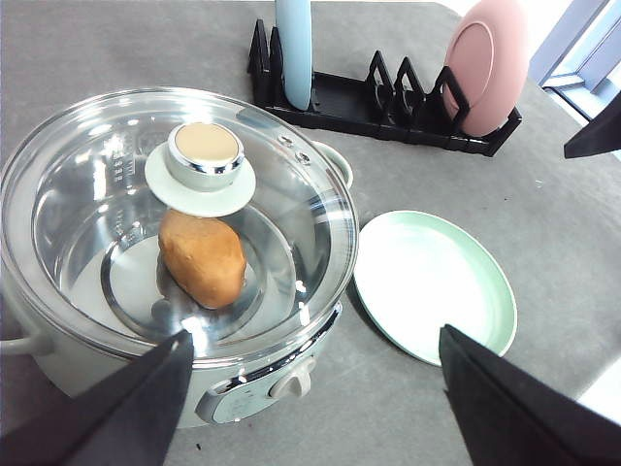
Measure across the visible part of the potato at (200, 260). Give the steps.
True size ~ 6.8 cm
Edges: (161, 252), (243, 270)
Size in the image = sqrt((243 - 161)**2 + (270 - 252)**2) = 84 px
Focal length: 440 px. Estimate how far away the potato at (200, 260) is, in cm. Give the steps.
Distance from the camera = focal length * true size / size in the image = 440 * 6.8 / 84 = 35.6 cm
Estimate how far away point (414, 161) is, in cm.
67.4
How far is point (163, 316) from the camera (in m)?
0.369
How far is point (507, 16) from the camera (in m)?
0.579
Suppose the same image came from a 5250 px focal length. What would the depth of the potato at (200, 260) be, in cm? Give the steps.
Distance from the camera = focal length * true size / size in the image = 5250 * 6.8 / 84 = 425.0 cm
